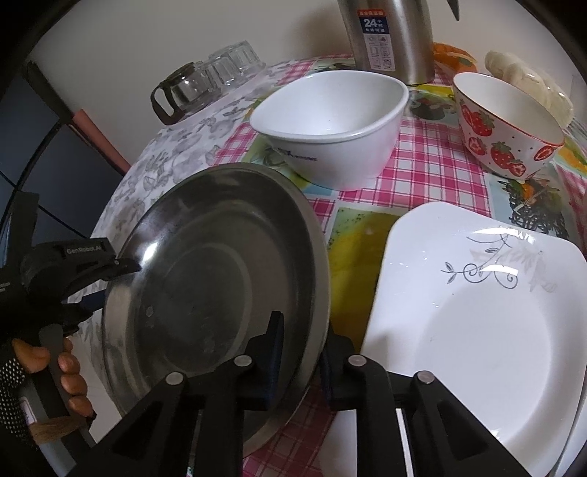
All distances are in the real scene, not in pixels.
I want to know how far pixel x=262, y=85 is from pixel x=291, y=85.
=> About 25.3cm.
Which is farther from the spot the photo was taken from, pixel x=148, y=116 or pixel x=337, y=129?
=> Pixel x=148, y=116.
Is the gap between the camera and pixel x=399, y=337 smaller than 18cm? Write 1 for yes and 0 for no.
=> 1
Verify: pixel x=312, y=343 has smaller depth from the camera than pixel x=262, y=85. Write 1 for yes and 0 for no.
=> 1
